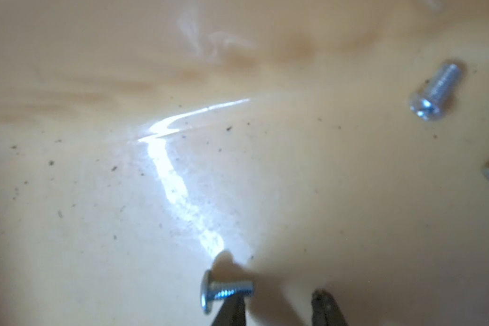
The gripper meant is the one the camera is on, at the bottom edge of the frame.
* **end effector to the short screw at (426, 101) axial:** 15 mm
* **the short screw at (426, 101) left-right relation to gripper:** right
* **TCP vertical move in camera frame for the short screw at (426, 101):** up
